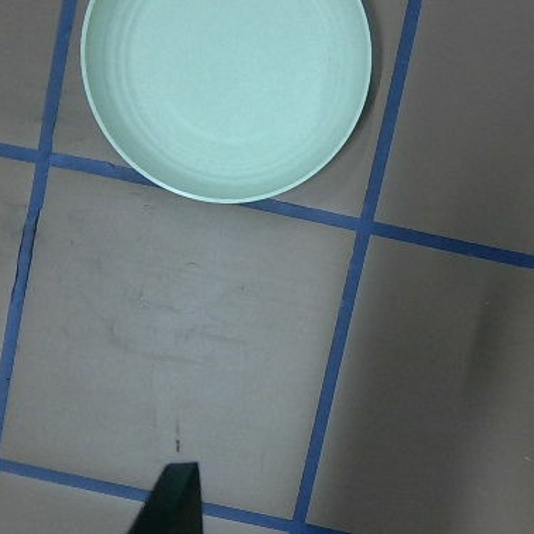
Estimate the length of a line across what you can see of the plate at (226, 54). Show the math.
True size ≈ 20.2 cm
Edges: (81, 55), (372, 55)
Size in pixels = 372 - 81 = 291 px
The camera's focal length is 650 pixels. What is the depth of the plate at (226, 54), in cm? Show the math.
Depth = focal length * true size / size in pixels = 650 * 20.2 / 291 = 45.1 cm
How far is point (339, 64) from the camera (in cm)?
46.9
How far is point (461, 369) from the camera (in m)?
0.496
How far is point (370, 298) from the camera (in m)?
0.491
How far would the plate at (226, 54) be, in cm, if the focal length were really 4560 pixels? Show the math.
Depth = focal length * true size / size in pixels = 4560 * 20.2 / 291 = 316.5 cm
